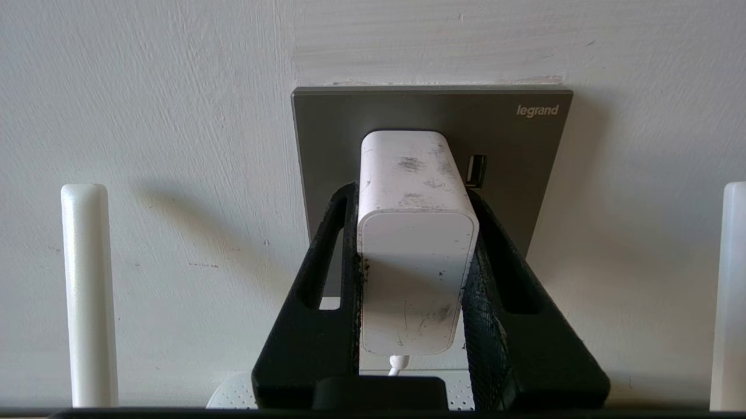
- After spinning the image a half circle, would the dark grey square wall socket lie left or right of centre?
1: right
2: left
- 2
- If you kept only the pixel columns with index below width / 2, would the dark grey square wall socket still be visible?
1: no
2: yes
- 1
